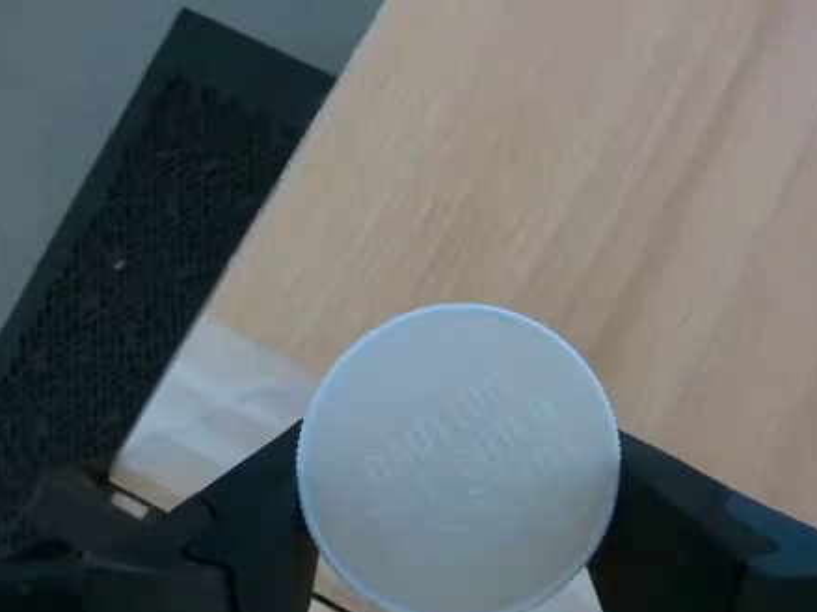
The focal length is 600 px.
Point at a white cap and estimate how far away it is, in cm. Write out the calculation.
Location: (458, 462)
Edges: (322, 381), (597, 546)
Apparent size = sqrt((597 - 322)^2 + (546 - 381)^2) = 321 px
Physical size ≈ 4.3 cm
Depth = focal length * physical size / apparent size = 600 * 4.3 / 321 = 8.0 cm
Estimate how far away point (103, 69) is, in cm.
121.0
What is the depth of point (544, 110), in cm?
16.6
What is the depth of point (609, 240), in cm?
16.2
